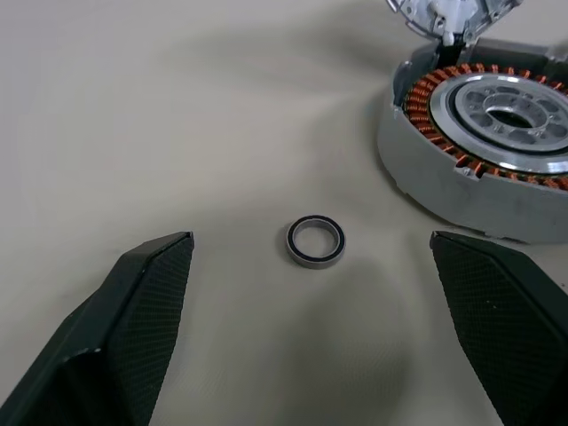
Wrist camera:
So which is further, the surface at (546,107) or the surface at (461,250)?

the surface at (546,107)

Of the surface at (543,164) and the surface at (537,65), which sits deeper in the scene?

the surface at (537,65)

Please estimate how far the surface at (537,65) lies from the surface at (540,178). Roughly is fine.

7 cm

Please report the distance between the lens and the surface at (519,195). Roughly is fine.

10 cm

how far apart the surface at (543,164) and the surface at (546,107)
Roughly is fine.

3 cm

What distance is the surface at (540,178) from the camera at? Roughly is fine.

11 cm

I'd like the distance from the camera to the surface at (474,129). Roughly is fine.

12 cm

